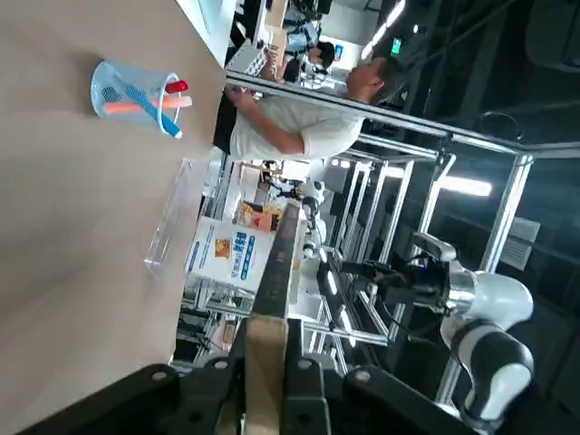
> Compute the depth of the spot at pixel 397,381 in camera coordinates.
10.0cm.
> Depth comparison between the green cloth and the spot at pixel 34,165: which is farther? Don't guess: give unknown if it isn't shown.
unknown
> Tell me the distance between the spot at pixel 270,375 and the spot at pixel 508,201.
Close to 144.2cm.
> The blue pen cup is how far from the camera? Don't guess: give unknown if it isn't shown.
50.3cm or so.
